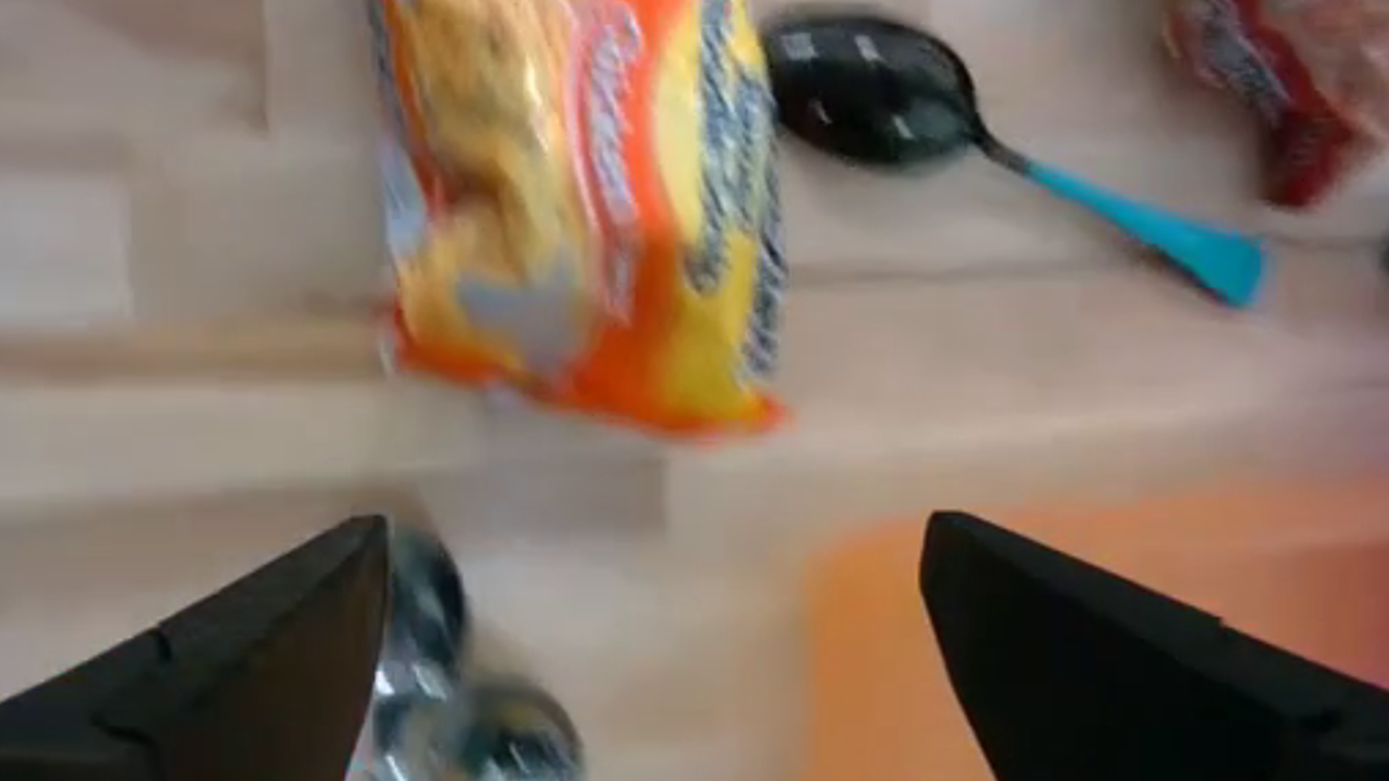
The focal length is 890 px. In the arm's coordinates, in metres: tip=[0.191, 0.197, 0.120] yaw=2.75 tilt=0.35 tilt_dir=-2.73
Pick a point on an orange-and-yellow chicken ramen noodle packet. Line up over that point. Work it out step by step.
Orange-and-yellow chicken ramen noodle packet: at (579, 171)
Where the gripper would land: (493, 414)
Gap right in the image ≈ 0.010 m
Gap up in the image ≈ 0.057 m
Image right, in the arm's axes = (cos(yaw), sin(yaw)) = (cos(2.75), sin(2.75)) = (-0.924, 0.382)
Image up, in the arm's axes = (-sin(yaw), cos(yaw)) = (-0.382, -0.924)
Move = gap right × image right + gap up × image up = 0.010 × (-0.924, 0.382) + 0.057 × (-0.382, -0.924) = (-0.031, -0.049) m
New position = tip + move = (0.191, 0.197) + (-0.031, -0.049) = (0.160, 0.148) m
Distance to move = √((-0.031)² + (-0.049)²) = 0.058 m
Already lined up (within 0.02 m)? 0.058 ≥ 0.02, so no
